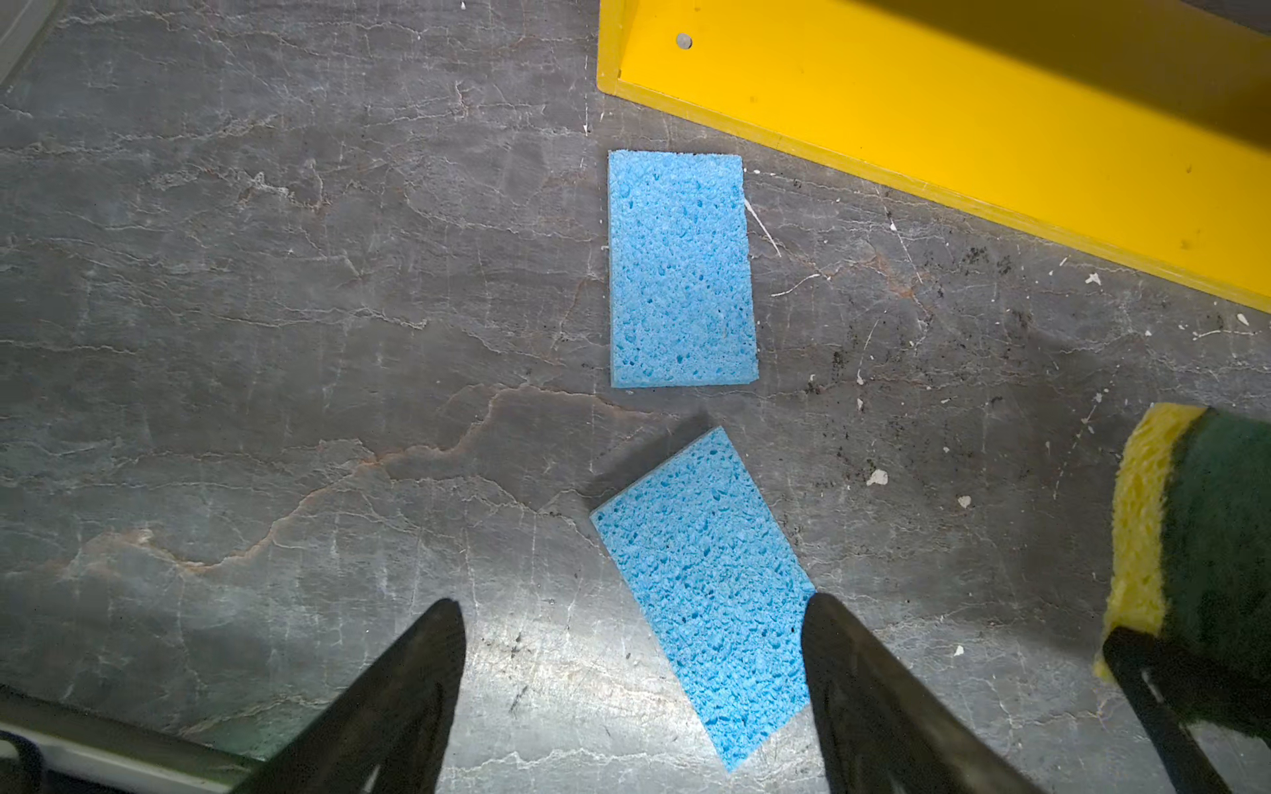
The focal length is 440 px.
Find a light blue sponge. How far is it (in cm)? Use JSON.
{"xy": [699, 550], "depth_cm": 21.0}
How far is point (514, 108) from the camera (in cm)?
25.4
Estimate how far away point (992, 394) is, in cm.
26.0
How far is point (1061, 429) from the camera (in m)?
0.26
